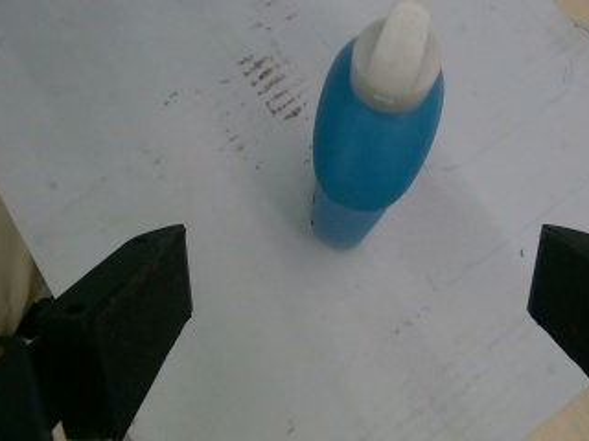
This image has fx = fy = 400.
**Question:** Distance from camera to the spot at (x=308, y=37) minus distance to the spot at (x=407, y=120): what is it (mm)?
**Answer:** approx. 206 millimeters

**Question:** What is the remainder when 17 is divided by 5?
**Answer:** The remainder is 2.

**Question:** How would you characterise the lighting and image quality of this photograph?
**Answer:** The lighting is rather dim, and the image is slightly soft and grainy.

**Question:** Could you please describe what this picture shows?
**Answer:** A blue bottle with a white cap stands on a scuffed, pale surface, with dark gripper jaws visible at the left and right edges.

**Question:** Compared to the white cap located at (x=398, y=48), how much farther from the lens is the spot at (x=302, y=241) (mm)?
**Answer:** approx. 188 millimeters

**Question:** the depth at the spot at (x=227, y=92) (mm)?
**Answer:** approx. 351 millimeters

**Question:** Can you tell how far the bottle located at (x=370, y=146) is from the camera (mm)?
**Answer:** approx. 158 millimeters

